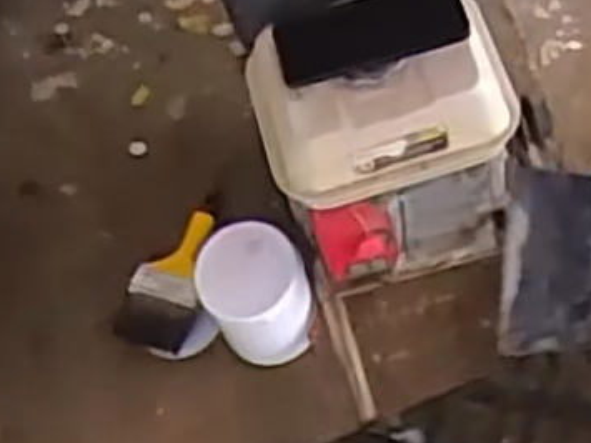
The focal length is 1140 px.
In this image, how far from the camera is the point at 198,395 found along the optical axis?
52.32 inches

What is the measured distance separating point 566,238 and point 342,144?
0.462 m

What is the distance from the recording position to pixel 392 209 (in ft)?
3.774

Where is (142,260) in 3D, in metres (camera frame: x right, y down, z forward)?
(-0.202, 0.052, 1.491)

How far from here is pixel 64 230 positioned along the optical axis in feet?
4.964

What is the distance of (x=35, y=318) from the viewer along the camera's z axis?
4.626 feet

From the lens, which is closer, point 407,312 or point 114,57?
point 407,312

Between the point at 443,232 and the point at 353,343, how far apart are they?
0.530 ft

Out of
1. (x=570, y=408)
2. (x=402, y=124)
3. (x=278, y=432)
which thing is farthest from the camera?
(x=278, y=432)

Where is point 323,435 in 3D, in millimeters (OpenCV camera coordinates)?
(32, 245, 1302)

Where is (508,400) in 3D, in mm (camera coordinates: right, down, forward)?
(108, 91, 580)

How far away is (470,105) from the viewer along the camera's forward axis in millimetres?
1037

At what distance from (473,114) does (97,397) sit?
586 mm

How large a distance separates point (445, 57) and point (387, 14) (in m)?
0.109

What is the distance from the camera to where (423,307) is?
1363mm

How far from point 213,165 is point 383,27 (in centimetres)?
49.6

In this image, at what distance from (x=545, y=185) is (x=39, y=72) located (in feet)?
3.859

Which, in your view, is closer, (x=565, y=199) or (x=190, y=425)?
(x=565, y=199)

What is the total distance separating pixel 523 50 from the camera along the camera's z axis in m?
1.715

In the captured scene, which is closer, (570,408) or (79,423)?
(570,408)

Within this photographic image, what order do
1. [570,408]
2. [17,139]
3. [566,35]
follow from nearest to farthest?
[570,408], [17,139], [566,35]

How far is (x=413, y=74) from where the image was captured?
105.0 cm

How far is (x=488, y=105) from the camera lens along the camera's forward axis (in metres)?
1.050
